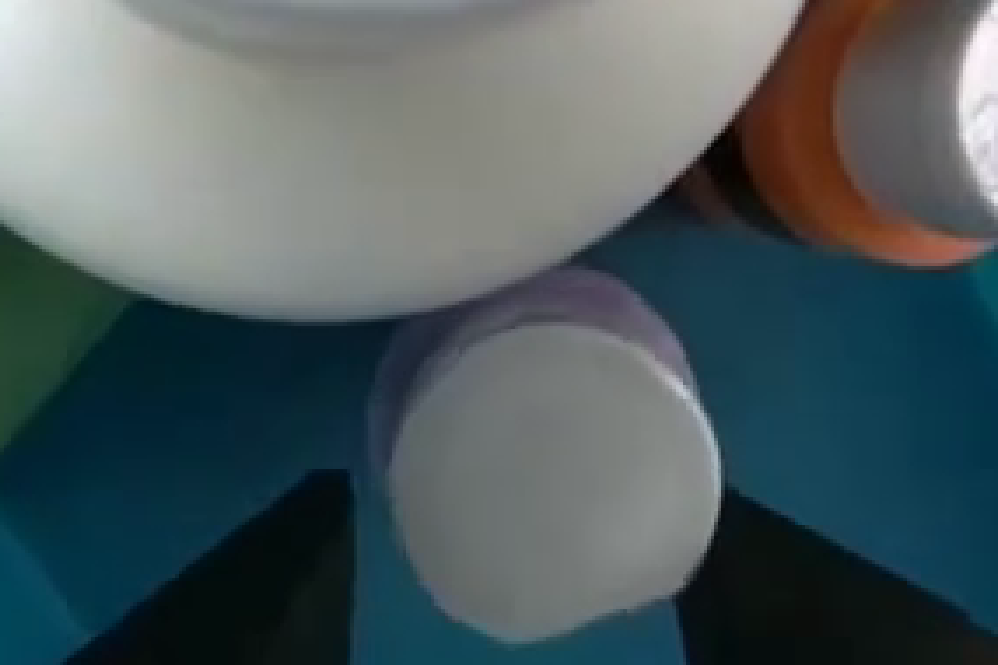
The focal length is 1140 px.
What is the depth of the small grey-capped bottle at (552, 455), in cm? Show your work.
Real span: about 2.5 cm
Edges: (391, 513), (701, 403)
Span in the image = sqrt((701 - 391)^2 + (513 - 403)^2) = 329 px
Distance from the camera = focal length * real span / span in the image = 1140 * 2.5 / 329 = 8.7 cm
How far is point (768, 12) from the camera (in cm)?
5.3
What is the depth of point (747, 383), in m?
0.201
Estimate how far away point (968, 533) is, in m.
0.212
